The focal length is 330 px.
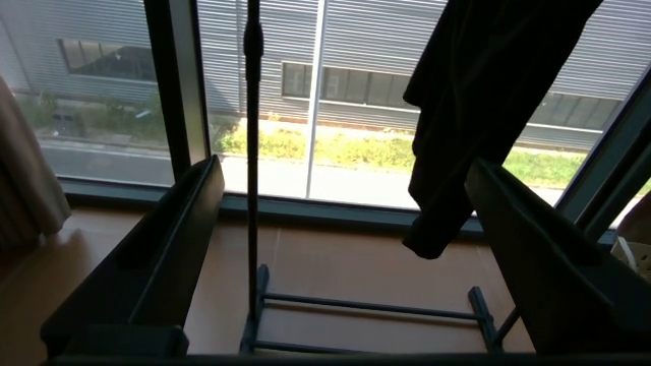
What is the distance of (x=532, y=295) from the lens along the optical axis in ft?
0.340

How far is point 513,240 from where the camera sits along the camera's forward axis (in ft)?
0.368

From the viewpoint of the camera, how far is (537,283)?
0.101 metres
